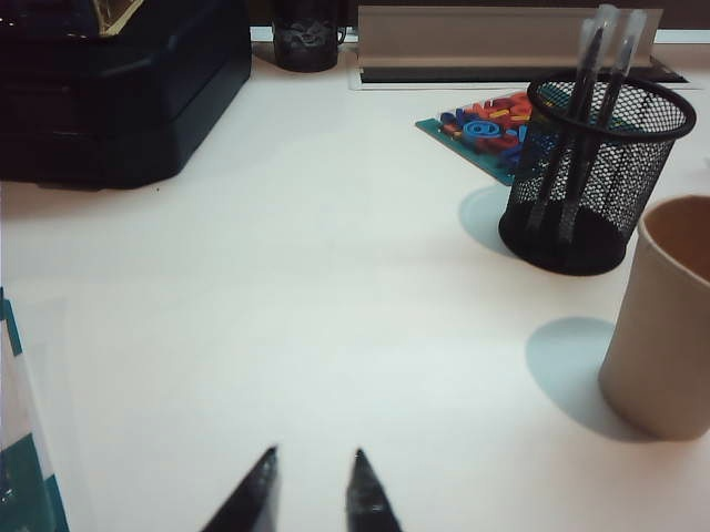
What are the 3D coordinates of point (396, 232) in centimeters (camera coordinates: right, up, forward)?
(2.2, 2.5, 35.0)

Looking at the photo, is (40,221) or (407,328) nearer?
(407,328)

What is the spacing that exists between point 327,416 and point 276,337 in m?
0.057

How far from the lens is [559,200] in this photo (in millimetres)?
295

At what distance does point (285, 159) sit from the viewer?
42.4 cm

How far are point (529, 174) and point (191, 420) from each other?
0.763ft

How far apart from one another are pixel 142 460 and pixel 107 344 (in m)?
0.077

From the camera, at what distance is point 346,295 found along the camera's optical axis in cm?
30.1

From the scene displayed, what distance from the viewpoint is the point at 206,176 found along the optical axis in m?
0.399

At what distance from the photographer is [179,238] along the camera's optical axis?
338 millimetres

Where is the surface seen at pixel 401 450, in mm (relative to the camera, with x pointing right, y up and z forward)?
(16, -82, 225)

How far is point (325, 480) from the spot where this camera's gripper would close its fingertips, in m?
0.131

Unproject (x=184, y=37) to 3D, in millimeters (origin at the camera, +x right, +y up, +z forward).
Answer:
(-138, 177, 389)

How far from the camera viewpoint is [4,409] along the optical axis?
0.764ft

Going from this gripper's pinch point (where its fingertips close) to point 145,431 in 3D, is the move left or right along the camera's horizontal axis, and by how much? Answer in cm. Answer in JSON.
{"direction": "left", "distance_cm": 9.0}

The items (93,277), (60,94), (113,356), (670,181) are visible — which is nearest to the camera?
(113,356)

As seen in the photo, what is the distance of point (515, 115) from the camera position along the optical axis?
46.8cm

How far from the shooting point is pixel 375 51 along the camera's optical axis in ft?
2.007

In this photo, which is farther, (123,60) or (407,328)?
(123,60)

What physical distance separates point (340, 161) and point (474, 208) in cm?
12.3

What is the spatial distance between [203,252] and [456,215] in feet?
0.585

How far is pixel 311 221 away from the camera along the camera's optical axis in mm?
357

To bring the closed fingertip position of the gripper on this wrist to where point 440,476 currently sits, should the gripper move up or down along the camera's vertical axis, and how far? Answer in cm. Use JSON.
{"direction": "down", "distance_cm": 5.2}

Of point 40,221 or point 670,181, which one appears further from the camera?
point 670,181

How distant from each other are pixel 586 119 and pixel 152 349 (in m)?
0.285

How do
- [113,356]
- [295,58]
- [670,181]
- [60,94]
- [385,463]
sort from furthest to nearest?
[295,58], [670,181], [60,94], [113,356], [385,463]

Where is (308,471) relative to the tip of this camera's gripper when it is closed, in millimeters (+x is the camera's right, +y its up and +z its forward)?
(-15, -50, 122)
